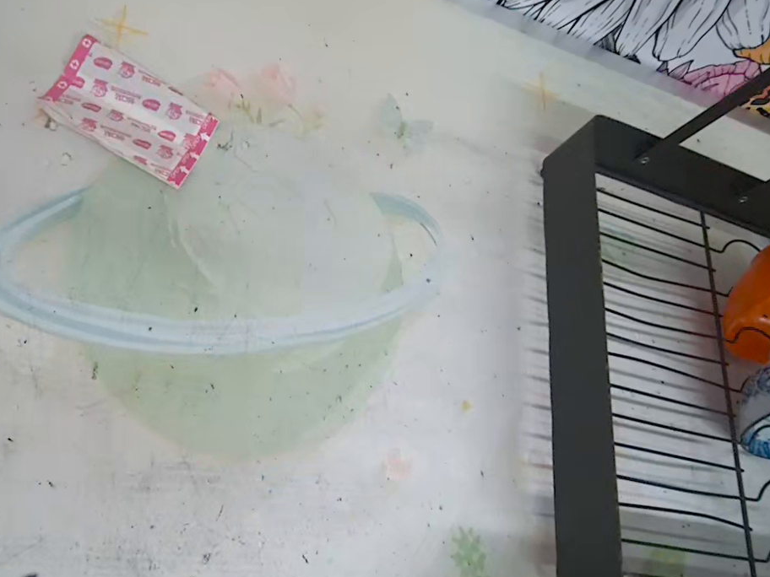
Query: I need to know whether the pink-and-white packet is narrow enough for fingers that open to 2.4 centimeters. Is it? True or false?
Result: false
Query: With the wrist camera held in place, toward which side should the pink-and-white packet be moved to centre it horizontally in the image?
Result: right
